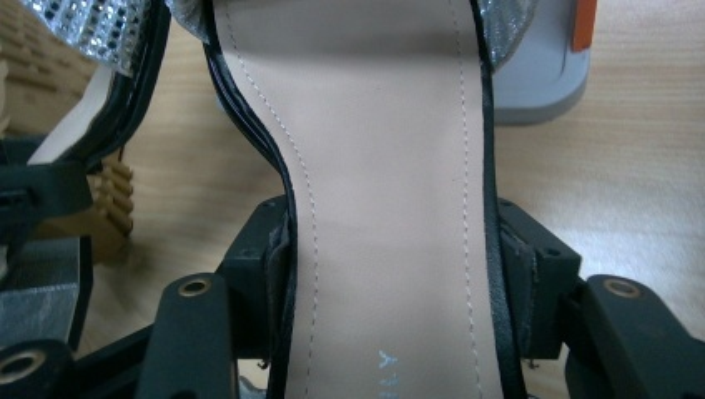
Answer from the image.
point <49, 59> vs point <163, 268> farther ... point <49, 59>
z offset point <629, 90> from point <478, 240> ... 0.079 metres
point <611, 22> depth ... 0.173 metres
point <616, 243> distance from lens ... 0.139 metres
camera-to-point <27, 44> distance ... 0.287 metres
point <27, 44> / point <616, 243> distance ... 0.415 metres
Euclidean point <163, 268>–point <49, 59> ... 0.211 metres
d(point <611, 22>, point <478, 240>) ... 0.166 metres
